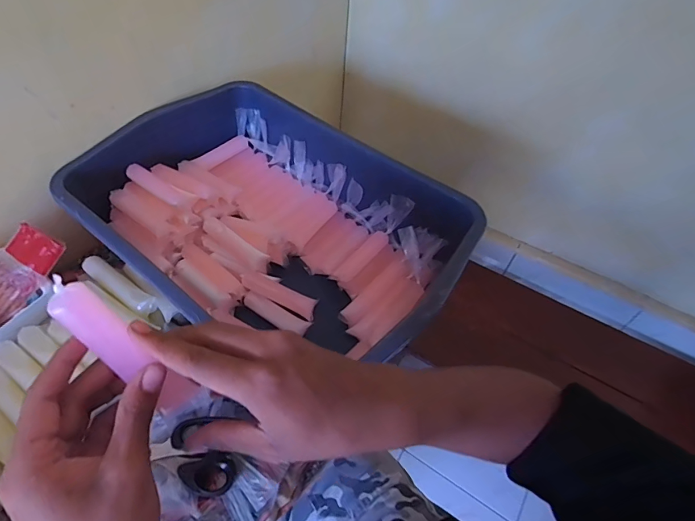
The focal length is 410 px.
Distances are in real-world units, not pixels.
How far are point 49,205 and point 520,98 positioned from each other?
90.4cm

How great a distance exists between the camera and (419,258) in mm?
568

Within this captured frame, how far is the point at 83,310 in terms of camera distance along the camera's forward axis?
0.240 meters

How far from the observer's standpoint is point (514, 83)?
0.897m

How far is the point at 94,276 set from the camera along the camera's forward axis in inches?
19.85

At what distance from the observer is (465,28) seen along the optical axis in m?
0.888

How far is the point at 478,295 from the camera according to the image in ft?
3.500

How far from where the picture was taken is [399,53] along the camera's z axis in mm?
1040

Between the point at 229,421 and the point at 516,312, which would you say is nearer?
the point at 229,421

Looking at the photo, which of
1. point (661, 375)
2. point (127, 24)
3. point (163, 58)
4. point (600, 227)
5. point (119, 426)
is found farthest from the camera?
point (600, 227)

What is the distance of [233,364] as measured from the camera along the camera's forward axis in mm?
247

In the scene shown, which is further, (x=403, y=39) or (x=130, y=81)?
(x=403, y=39)

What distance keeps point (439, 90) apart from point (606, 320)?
70.8cm

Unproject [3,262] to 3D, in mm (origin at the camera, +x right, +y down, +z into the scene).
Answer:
(-412, 2, 461)

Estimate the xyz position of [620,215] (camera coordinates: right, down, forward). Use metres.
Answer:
(0.625, -0.104, 1.004)

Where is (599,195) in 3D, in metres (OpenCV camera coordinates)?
(0.572, -0.150, 0.993)

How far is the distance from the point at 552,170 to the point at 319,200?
25.15 inches

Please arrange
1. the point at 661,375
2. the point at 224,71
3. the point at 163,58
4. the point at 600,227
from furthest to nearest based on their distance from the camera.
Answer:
the point at 600,227
the point at 661,375
the point at 224,71
the point at 163,58

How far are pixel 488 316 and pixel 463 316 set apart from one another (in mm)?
57

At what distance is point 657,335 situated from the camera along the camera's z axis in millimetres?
1036

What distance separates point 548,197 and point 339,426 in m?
1.002

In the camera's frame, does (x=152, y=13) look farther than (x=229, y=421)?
Yes

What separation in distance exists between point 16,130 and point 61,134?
4.8 centimetres
